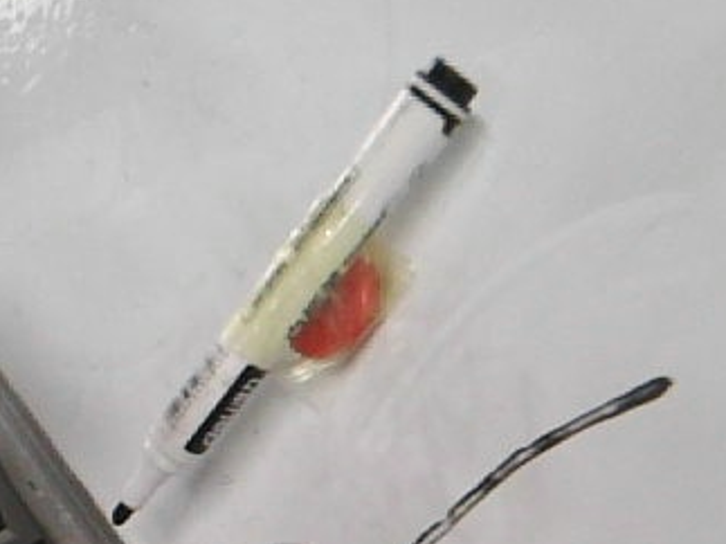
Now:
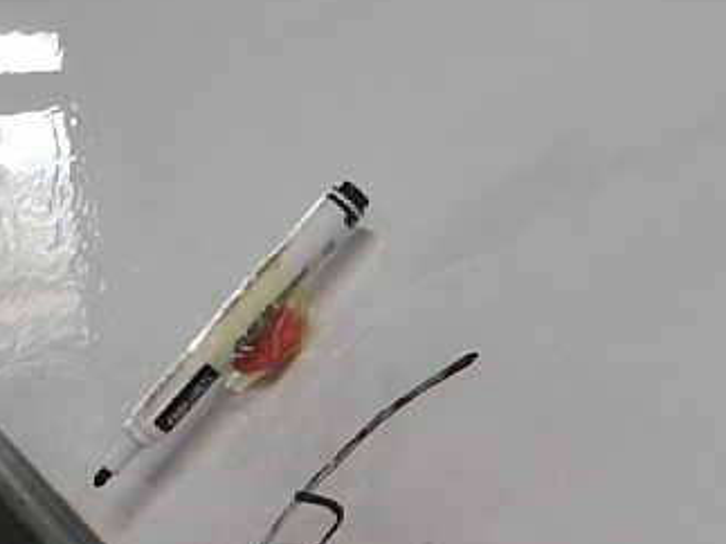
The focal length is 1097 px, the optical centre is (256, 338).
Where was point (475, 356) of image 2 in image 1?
[667, 383]
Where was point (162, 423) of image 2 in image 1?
[195, 447]
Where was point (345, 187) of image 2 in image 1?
[437, 72]
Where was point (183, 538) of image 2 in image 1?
out of view
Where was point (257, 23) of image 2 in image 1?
out of view
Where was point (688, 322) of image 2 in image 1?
out of view
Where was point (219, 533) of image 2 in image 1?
out of view
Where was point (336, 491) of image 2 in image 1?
out of view
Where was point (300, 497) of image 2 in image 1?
out of view
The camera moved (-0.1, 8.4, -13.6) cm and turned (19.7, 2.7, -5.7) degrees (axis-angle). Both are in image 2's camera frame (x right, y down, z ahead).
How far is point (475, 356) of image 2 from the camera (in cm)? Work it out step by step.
Same point in image 1: (667, 383)
Lens distortion: small
With the camera's turn undone = (667, 383) rotated by (-19.7, -2.7, 5.7) degrees = (614, 820)
Disparity in y = 820 − 356 = 464 px
Pixels from centre = 820 − 338 = 482 px
Depth = (focal length × move down − pixels from centre × move ahead) ÷ disparity = (1097 × 8.4 − 482 × (-13.6)) ÷ 464 = (9214.8 − (-6555.2)) ÷ 464 = 15770 ÷ 464 = 34.0 cm
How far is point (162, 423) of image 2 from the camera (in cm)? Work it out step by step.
Same point in image 1: (195, 447)
Lens distortion: small
With the camera's turn undone = (195, 447) rotated by (-19.7, -2.7, 5.7) degrees = (102, 849)
Disparity in y = 849 − 423 = 426 px
Pixels from centre = 849 − 338 = 511 px
Depth = (focal length × move down − pixels from centre × move ahead) ÷ disparity = (1097 × 8.4 − 511 × (-13.6)) ÷ 426 = (9214.8 − (-6949.6)) ÷ 426 = 16164.4 ÷ 426 = 37.9 cm
